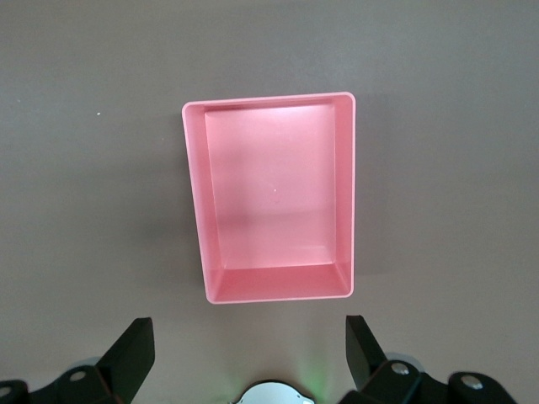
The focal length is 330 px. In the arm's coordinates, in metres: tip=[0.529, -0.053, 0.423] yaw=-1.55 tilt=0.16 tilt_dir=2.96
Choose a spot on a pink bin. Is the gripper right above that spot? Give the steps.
Pink bin: pixel (272, 162)
Where the gripper would land: (270, 171)
Error right in the picture ≈ 0.003 m
Error up in the picture ≈ 0.016 m
Picture right, in the arm's axes = (cos(yaw), sin(yaw)) = (cos(-1.55), sin(-1.55)) = (0.021, -1.000)
Picture up, in the arm's axes = (-sin(yaw), cos(yaw)) = (1.000, 0.021)
Move = error right * picture right + error up * picture up = 0.003 * (0.021, -1.000) + 0.016 * (1.000, 0.021) = (0.016, -0.003) m
New position = tip + move = (0.529, -0.053) + (0.016, -0.003) = (0.545, -0.056) m
Length of the move = sqrt(0.016^2 + (-0.003)^2) = 0.016 m
Lined up (within 0.02 m)? 0.016 < 0.02, so yes
